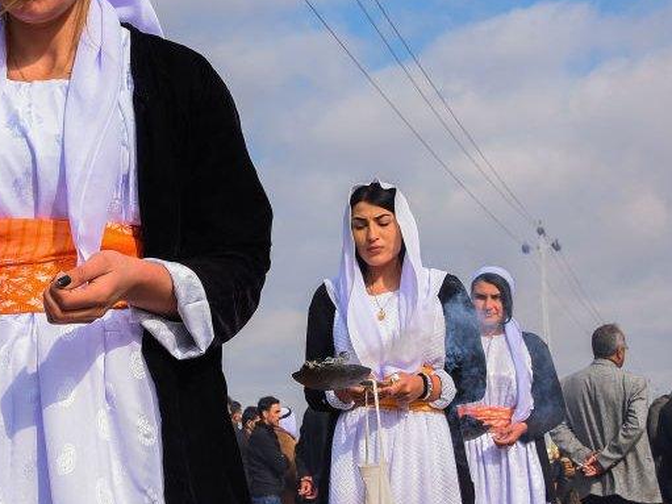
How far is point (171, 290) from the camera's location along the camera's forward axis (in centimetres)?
240

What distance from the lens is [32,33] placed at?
8.70 ft

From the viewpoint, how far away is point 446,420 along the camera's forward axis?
25.7 feet

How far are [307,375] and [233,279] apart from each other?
3811mm

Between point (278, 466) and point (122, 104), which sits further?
point (278, 466)

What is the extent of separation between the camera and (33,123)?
252 cm

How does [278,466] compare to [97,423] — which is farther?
[278,466]

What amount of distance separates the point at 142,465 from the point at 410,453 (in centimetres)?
534

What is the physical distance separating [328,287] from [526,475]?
7.38 feet

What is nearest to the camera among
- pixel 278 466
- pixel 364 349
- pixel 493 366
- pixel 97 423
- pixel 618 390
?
pixel 97 423

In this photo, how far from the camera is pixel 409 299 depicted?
792 cm

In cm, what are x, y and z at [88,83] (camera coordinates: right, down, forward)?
(-43, -29, 254)

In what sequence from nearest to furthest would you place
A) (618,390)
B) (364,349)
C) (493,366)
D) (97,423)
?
(97,423), (364,349), (493,366), (618,390)

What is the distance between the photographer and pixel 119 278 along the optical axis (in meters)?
2.23

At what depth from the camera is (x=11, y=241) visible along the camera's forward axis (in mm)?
2451

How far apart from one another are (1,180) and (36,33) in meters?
0.33

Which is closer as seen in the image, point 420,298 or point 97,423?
point 97,423

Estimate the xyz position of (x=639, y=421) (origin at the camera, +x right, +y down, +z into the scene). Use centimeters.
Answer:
(246, 138, 1223)

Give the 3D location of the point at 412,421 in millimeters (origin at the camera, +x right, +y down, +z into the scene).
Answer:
(391, 874, 7688)

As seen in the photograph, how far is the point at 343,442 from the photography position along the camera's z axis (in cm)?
773

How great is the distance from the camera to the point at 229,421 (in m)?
2.56

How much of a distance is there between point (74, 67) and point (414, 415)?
17.5ft

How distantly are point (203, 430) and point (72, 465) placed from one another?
0.82 ft
